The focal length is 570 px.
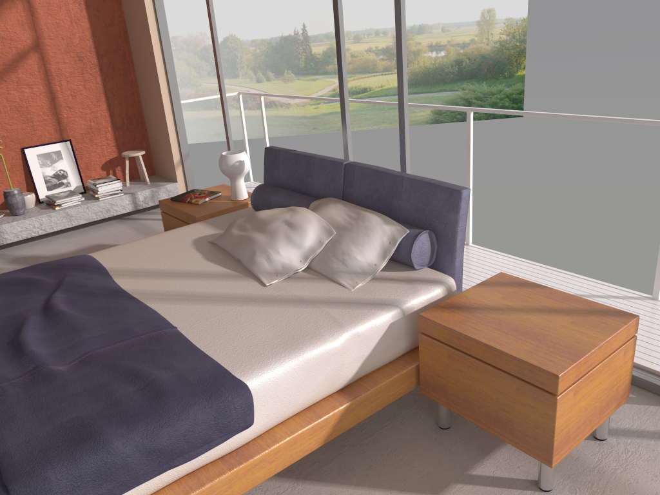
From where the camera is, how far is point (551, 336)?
2.10 metres

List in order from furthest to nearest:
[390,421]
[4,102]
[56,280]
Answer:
1. [4,102]
2. [56,280]
3. [390,421]

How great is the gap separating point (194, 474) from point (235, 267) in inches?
47.6

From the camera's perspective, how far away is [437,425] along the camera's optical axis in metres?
2.54

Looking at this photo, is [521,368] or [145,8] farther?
[145,8]

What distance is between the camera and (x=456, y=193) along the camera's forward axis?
2.65m

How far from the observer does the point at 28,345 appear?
2196mm

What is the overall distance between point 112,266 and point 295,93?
20.0 m

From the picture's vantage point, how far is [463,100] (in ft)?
72.7

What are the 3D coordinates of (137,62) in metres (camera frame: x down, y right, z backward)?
(-1.91, -1.99, -5.93)

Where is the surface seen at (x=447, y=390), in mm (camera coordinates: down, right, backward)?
(581, 479, -2328)

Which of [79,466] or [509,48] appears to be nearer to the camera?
[79,466]

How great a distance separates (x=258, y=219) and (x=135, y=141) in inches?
146

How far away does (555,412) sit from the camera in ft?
6.32

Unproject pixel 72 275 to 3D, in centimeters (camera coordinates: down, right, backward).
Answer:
(14, -132, -294)

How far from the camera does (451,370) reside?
2.28 m

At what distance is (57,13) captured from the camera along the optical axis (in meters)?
5.46

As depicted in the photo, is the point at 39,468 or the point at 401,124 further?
the point at 401,124

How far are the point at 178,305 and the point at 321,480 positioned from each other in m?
0.98

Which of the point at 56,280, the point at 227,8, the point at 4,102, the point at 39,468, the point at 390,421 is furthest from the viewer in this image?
the point at 227,8

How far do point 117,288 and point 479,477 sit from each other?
186cm

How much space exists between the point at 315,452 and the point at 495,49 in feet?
71.1

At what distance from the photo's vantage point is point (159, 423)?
70.6 inches
